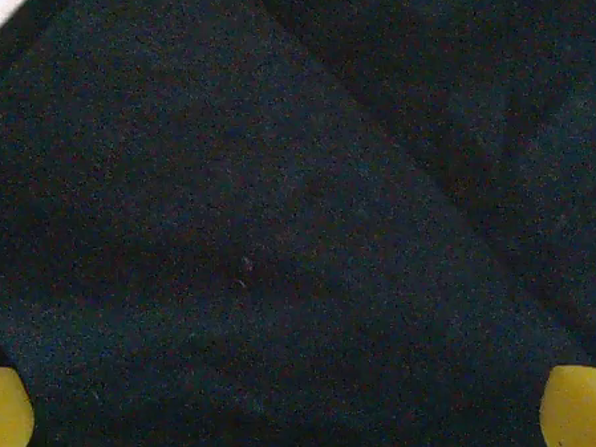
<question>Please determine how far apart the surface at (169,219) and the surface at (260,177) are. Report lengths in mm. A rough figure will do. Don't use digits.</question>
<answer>twenty millimetres</answer>
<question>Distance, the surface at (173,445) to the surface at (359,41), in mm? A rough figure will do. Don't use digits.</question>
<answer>ninety millimetres</answer>
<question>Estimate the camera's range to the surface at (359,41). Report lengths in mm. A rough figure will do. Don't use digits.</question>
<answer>one hundred seven millimetres</answer>
